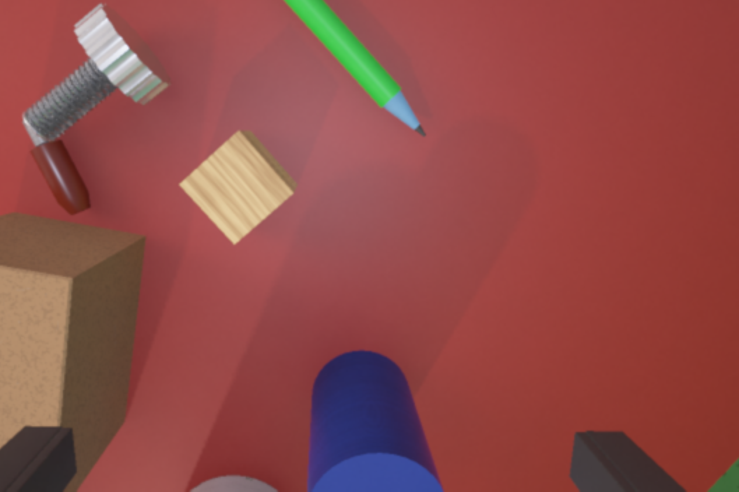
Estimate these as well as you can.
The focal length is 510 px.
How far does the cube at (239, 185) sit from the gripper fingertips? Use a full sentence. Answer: The cube at (239, 185) is located 12.0 cm from the end effector's fingertips.
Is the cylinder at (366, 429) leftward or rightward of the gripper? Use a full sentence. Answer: Horizontally, the cylinder at (366, 429) is offset from the gripper to the right.
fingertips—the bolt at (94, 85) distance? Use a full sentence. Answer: From the fingertips, the distance to the bolt at (94, 85) comes to 17.0 cm.
